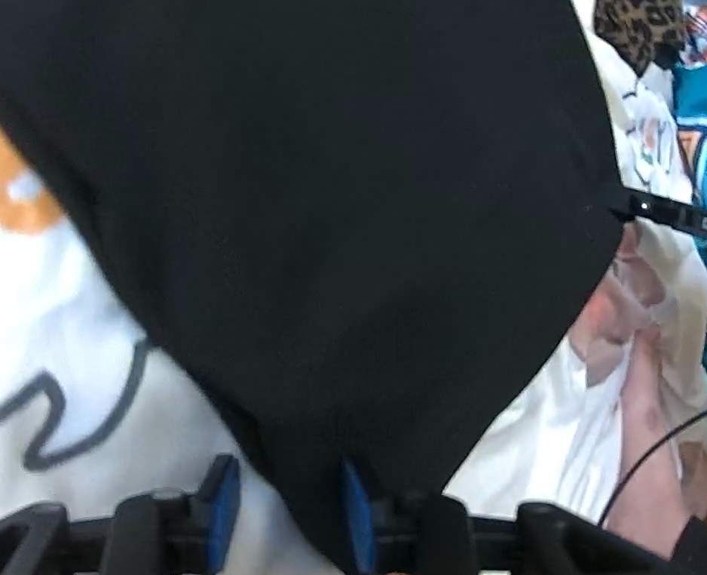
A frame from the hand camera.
| far object the spot at (163, 327) vs the black garment at (295, 146) | The black garment at (295, 146). |
| farther from camera (the spot at (487, 481) vs the spot at (275, 257)) | The spot at (487, 481). |
| the spot at (350, 398) camera depth | 0.167 m. |
| front-most of the spot at (240, 193), the spot at (65, 496) | The spot at (65, 496). |
| the spot at (329, 462) distance to camera | 0.160 m. |
| distance between the spot at (275, 257) and the spot at (487, 481) | 0.146 m. |
| est. distance the spot at (350, 398) to the black garment at (295, 146) | 0.077 m. |
